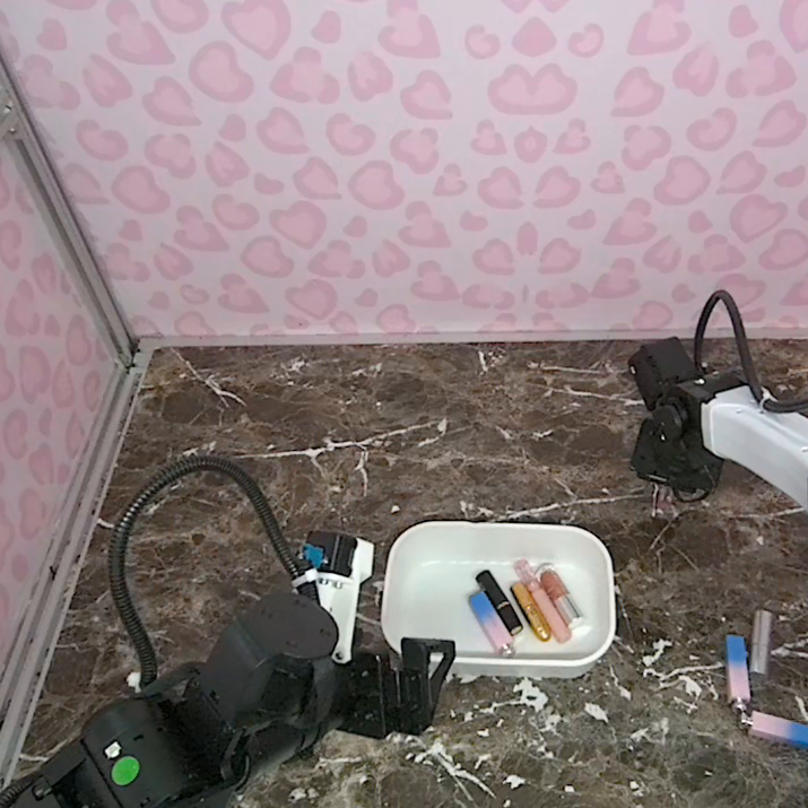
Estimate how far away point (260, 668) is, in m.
0.491
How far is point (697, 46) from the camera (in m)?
0.954
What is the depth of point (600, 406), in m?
1.157
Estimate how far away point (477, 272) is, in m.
1.193
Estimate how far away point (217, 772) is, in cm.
50.7
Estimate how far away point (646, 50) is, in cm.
95.5
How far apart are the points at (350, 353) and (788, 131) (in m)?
0.652
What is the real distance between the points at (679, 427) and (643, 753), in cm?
33.7
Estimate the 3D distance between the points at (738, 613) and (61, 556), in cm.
82.9
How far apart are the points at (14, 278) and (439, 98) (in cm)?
55.8
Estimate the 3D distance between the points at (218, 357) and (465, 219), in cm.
41.7
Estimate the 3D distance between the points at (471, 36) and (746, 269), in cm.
50.8
